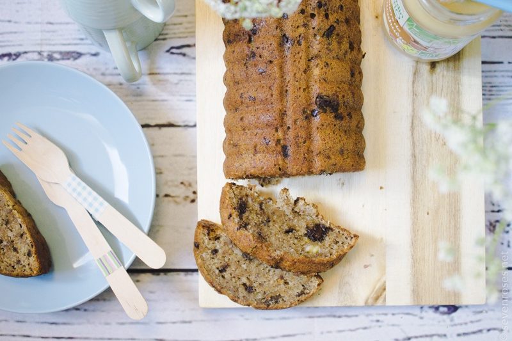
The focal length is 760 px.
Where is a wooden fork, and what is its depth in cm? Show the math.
Pixel: (100, 252)
Edges: (38, 178), (144, 316)
Apparent size = √((144 - 38)² + (316 - 178)²) = 174 px
Actual size ≈ 14.1 cm
Distance from the camera = focal length × actual size / apparent size = 760 × 14.1 / 174 = 61.6 cm
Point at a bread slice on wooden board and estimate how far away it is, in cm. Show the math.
Pixel: (283, 230)
Edges: (220, 205), (344, 254)
Apparent size = √((344 - 220)² + (254 - 205)²) = 133 px
Actual size ≈ 10.6 cm
Distance from the camera = focal length × actual size / apparent size = 760 × 10.6 / 133 = 60.6 cm
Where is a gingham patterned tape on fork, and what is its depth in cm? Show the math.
Pixel: (85, 196)
Edges: (68, 178), (102, 212)
Apparent size = √((102 - 68)² + (212 - 178)²) = 48 px
Actual size ≈ 3.9 cm
Distance from the camera = focal length × actual size / apparent size = 760 × 3.9 / 48 = 61.8 cm
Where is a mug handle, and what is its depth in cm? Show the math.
Pixel: (123, 55)
Edges: (110, 29), (136, 80)
Apparent size = √((136 - 110)² + (80 - 29)²) = 57 px
Actual size ≈ 4.3 cm
Distance from the camera = focal length × actual size / apparent size = 760 × 4.3 / 57 = 57.3 cm
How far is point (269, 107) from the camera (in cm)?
57.8
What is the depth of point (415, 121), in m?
0.620
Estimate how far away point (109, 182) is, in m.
0.630
